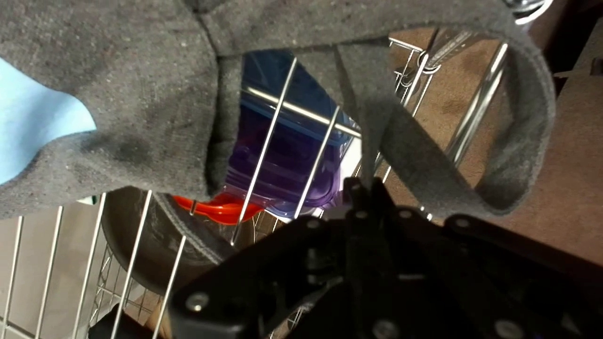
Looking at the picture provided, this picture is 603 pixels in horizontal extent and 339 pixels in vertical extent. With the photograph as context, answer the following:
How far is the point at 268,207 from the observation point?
1.259 ft

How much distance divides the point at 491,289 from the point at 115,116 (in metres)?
0.185

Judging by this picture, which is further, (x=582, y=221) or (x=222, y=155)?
(x=582, y=221)

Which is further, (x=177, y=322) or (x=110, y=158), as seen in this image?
(x=110, y=158)

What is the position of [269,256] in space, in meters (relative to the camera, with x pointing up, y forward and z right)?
(-0.026, 0.102, -0.010)

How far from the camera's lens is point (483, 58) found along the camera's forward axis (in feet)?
3.350

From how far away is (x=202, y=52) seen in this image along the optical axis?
16.3 centimetres

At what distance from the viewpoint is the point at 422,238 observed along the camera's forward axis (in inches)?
4.22

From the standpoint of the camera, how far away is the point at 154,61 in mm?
167

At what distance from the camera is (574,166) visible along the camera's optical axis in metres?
1.024

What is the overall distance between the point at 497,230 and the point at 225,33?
0.139 m

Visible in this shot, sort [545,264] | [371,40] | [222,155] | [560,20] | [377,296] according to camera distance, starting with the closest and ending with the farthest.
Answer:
1. [377,296]
2. [545,264]
3. [371,40]
4. [222,155]
5. [560,20]

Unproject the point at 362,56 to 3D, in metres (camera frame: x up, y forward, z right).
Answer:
(0.052, 0.157, 0.027)

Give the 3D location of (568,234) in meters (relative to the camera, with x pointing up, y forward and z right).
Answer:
(-0.199, 1.071, 0.820)

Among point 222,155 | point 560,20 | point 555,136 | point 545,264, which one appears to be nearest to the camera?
point 545,264

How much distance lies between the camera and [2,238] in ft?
1.270

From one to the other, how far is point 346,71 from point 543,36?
1.077 metres

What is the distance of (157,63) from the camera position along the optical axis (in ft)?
0.548

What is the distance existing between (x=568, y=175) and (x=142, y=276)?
116.3cm

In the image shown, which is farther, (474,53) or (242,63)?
(474,53)

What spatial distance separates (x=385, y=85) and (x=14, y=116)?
18.2 centimetres

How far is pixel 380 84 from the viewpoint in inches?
6.15

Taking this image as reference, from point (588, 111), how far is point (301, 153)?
40.84 inches
